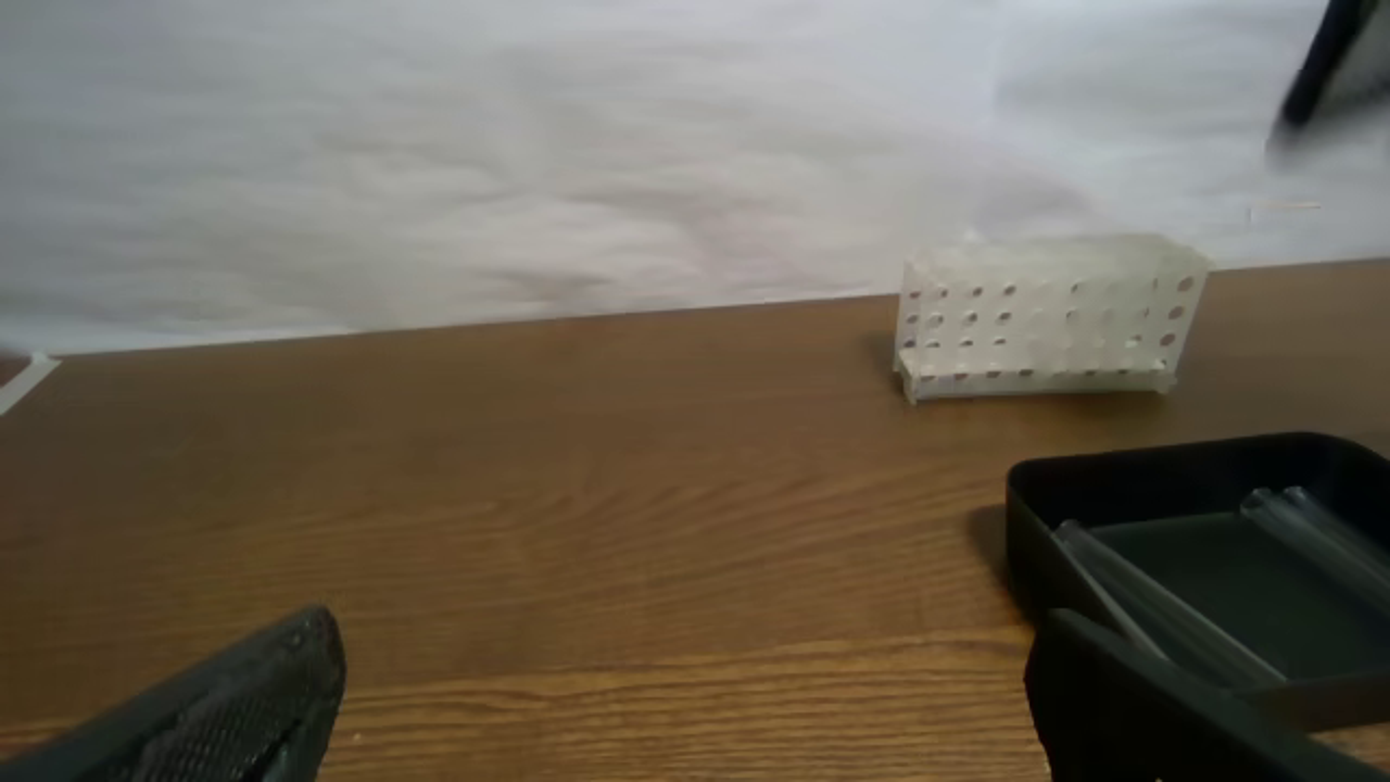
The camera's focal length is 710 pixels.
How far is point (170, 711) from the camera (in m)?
0.07
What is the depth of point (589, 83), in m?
0.54
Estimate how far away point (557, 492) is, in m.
0.42
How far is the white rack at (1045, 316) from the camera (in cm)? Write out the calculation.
Physical span ≈ 18.7 cm
Edge pixels: (900, 322), (1193, 312)
Span in the image = sqrt((1193 - 900)^2 + (322 - 312)^2) = 293 px
Distance from the camera = focal length * physical span / span in the image = 710 * 18.7 / 293 = 45.3 cm
